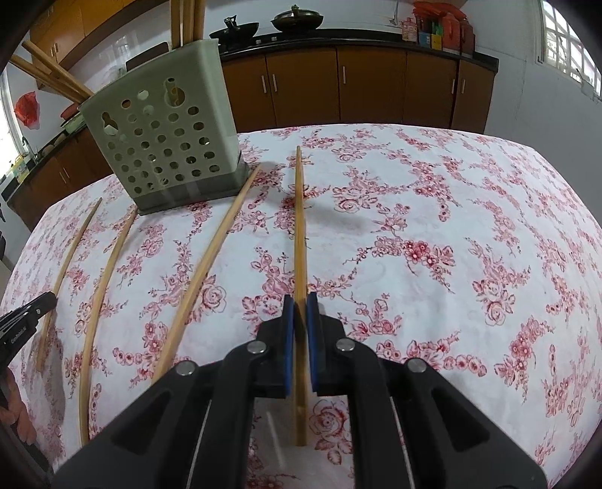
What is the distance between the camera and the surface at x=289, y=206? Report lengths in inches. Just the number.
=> 7.4
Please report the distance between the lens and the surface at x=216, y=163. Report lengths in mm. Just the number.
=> 182
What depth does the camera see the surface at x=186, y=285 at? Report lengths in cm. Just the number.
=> 14.6
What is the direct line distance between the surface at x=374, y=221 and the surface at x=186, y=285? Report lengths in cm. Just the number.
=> 14.6
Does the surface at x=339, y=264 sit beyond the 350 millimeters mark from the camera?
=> no
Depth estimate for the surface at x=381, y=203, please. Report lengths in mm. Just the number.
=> 181
